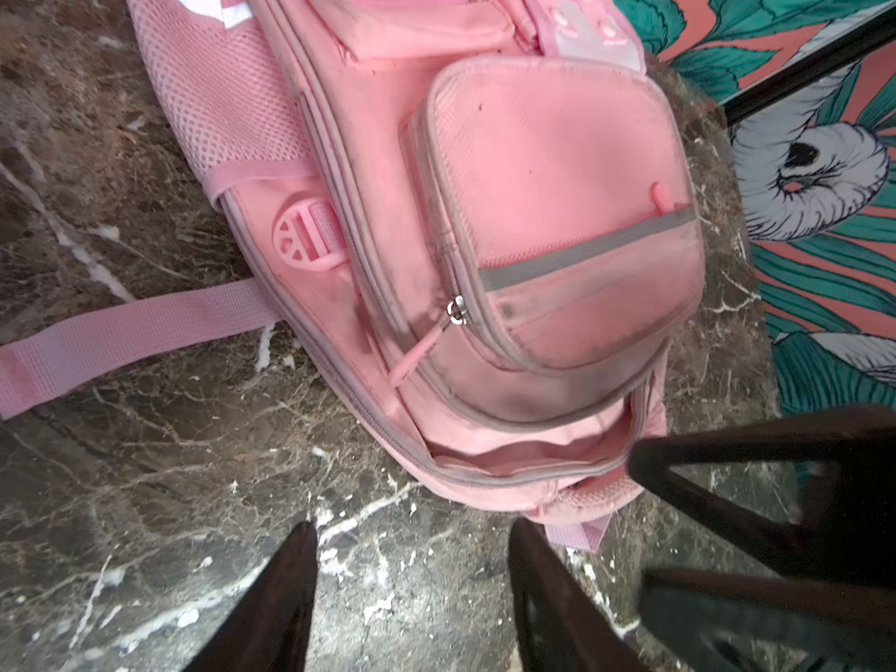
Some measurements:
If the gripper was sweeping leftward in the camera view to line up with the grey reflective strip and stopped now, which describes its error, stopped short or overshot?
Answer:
Overshot
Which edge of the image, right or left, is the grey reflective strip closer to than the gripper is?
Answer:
Right
